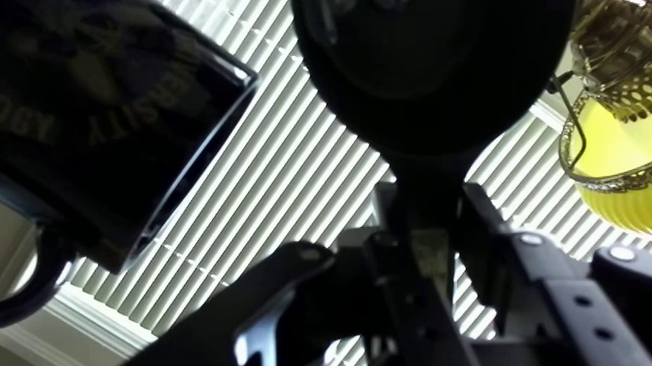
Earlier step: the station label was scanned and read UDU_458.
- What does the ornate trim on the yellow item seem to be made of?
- The ornate trim seems to be made of metal.
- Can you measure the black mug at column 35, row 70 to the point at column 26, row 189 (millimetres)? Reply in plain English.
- approx 35mm
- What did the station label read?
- The station label read UDU_458.
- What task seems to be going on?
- The gripper seems to be handling a dark, rounded object near a mug.
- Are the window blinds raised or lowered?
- Lowered
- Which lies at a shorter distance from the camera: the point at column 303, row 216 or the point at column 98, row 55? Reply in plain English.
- The point at column 98, row 55 is closest.
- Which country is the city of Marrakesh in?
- Marrakesh is in Morocco.
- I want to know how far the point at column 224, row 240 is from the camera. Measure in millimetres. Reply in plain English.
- I'd say 733mm.
